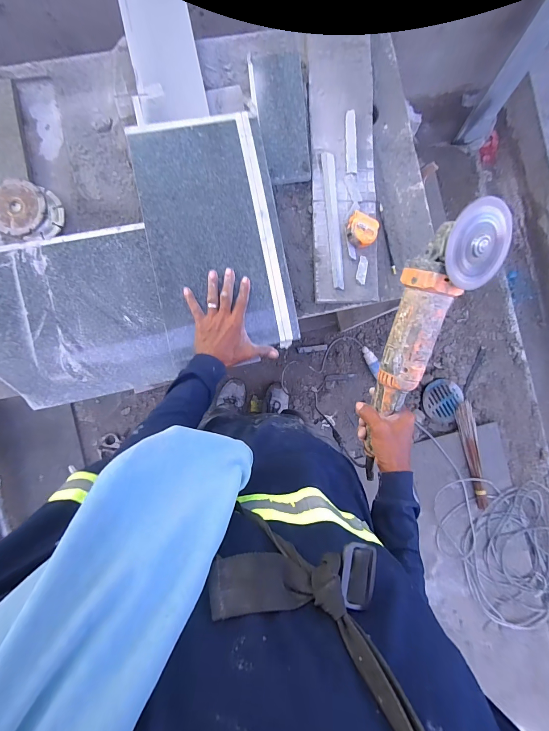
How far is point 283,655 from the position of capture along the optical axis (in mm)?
164

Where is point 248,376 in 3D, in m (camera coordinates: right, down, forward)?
(-0.114, 0.048, 1.399)

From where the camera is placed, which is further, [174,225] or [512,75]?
[512,75]

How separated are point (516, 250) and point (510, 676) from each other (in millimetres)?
1970

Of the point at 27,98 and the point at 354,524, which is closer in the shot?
the point at 354,524

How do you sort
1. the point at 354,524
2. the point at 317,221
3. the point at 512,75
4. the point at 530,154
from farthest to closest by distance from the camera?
the point at 530,154 → the point at 512,75 → the point at 317,221 → the point at 354,524

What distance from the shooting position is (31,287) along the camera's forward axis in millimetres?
582

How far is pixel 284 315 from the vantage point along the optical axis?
612 mm

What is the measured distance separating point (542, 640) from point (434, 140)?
7.577 ft

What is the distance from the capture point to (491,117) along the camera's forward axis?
1.47 meters

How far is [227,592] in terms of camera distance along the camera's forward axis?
0.18 meters

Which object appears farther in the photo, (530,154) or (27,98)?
(530,154)

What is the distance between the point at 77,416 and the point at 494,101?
226.3cm

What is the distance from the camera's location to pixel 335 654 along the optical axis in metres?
0.17

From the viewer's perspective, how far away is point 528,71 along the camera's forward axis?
1.33 m

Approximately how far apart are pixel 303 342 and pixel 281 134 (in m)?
0.87

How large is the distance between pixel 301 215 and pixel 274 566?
63.1cm

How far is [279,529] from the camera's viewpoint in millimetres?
255

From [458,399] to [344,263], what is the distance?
109.2 cm

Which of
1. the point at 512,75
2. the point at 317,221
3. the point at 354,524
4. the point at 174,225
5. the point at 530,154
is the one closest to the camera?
the point at 354,524

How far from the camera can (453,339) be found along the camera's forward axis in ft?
4.82

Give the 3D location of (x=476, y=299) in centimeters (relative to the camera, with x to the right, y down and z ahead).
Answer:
(91.9, -30.1, 145.4)

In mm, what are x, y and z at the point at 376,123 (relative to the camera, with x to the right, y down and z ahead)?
(213, -503, 664)
